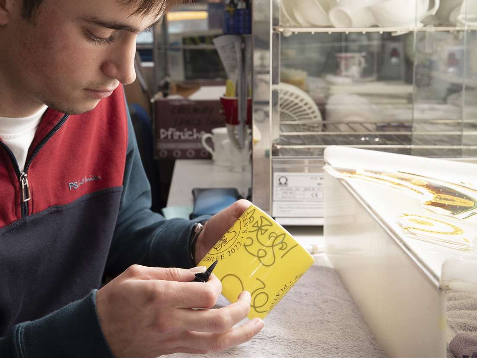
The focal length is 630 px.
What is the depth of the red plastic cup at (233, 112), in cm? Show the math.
Opposite edges: (221, 110), (252, 110)
Real span ~ 9.3 cm
Span in pixels = 252 - 221 = 31 px
Depth = focal length * real span / span in pixels = 630 * 9.3 / 31 = 189.0 cm
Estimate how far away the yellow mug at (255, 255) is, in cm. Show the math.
Opposite edges: (285, 229), (224, 297)
Real span ~ 11.6 cm
Span in pixels = sqrt((285 - 224)**2 + (297 - 229)**2) = 91 px
Depth = focal length * real span / span in pixels = 630 * 11.6 / 91 = 80.3 cm
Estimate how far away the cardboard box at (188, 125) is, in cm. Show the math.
Opposite edges: (152, 125), (225, 125)
Real span ~ 26.6 cm
Span in pixels = 225 - 152 = 73 px
Depth = focal length * real span / span in pixels = 630 * 26.6 / 73 = 229.6 cm
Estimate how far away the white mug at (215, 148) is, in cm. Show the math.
Opposite edges: (223, 126), (223, 167)
Real span ~ 13.6 cm
Span in pixels = 167 - 126 = 41 px
Depth = focal length * real span / span in pixels = 630 * 13.6 / 41 = 209.0 cm
